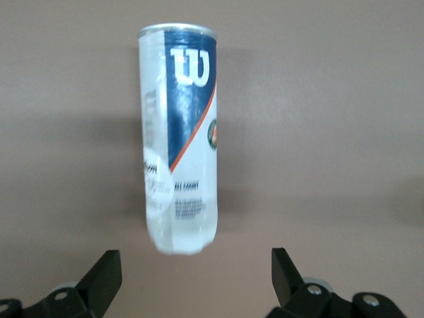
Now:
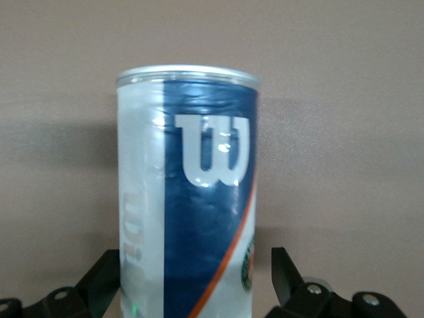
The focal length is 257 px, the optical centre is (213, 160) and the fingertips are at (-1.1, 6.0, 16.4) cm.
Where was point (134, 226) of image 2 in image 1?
[151, 109]
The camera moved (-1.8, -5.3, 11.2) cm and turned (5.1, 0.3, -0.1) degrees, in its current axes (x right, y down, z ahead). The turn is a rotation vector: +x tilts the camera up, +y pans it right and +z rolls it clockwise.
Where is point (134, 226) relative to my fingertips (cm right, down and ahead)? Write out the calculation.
In image 1: (151, 109)
Lens distortion: small
With the camera's turn undone = (151, 109) rotated by (-5.1, -0.3, 0.1) degrees = (150, 132)
Shift in y = 132 - 226 = -94 px
Pixels from centre = 132 - 160 = -28 px
Depth = (focal length * move down - pixels from centre * move ahead) / shift = (257 * (-5.3) - (-28) * 11.2) / (-94) = (-1362.1 - (-313.6)) / (-94) = -1048.5 / (-94) = 11.2 cm
Right of the camera = (x - centre x) * depth / focal length = (134 - 213) * 11.2 / 257 = -3.4 cm
Down from the camera = (y - centre y) * depth / focal length = (226 - 160) * 11.2 / 257 = 2.9 cm
From the fingertips = (right, down, depth) - fingertips = (-3.4, 2.9, 11.2) - (-1.1, 6.0, 16.4) = (-2.3, -3.1, -5.2) cm
If I closed now, would that point be between the fingertips? no
